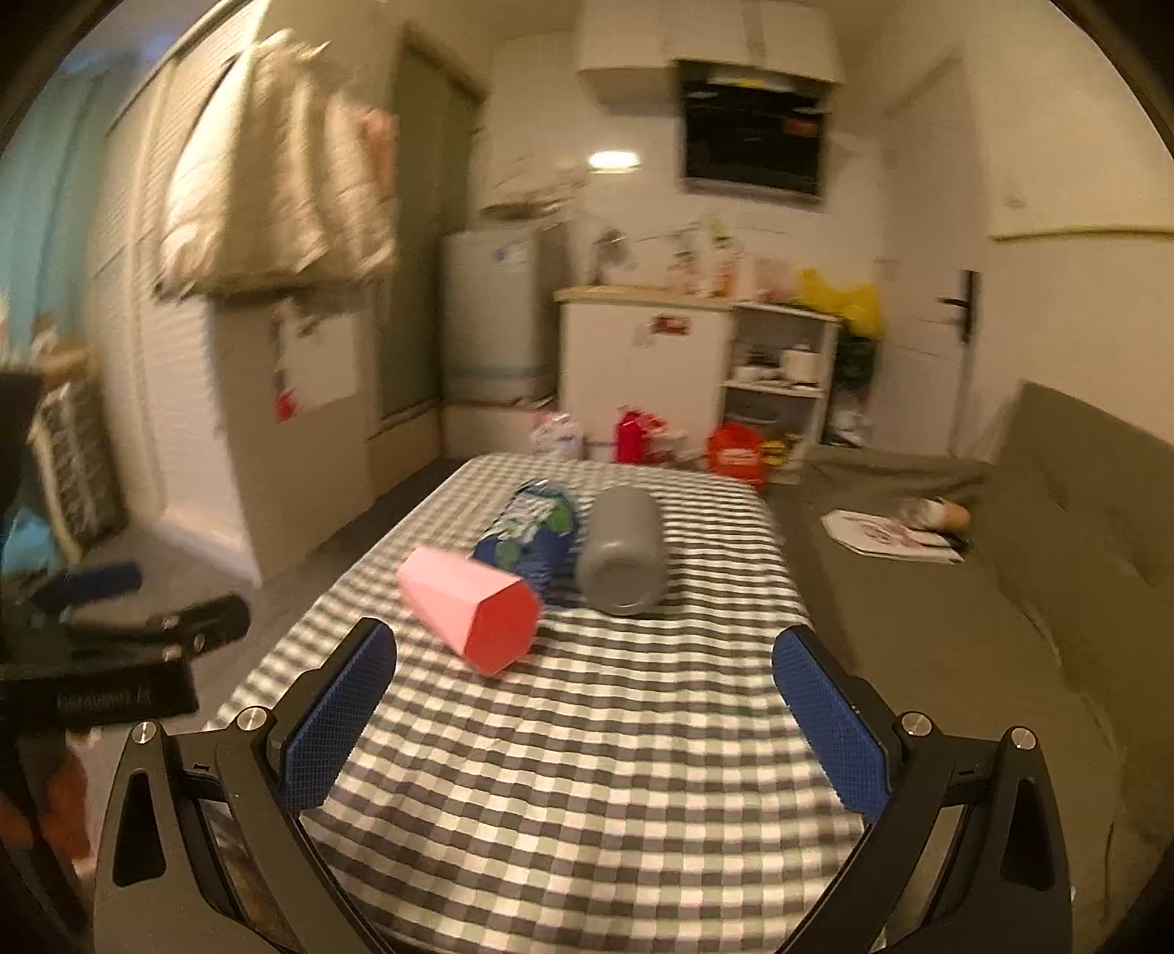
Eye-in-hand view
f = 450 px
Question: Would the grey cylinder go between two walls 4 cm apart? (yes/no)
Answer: no

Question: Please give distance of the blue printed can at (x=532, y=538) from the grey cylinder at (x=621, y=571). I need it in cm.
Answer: About 7 cm.

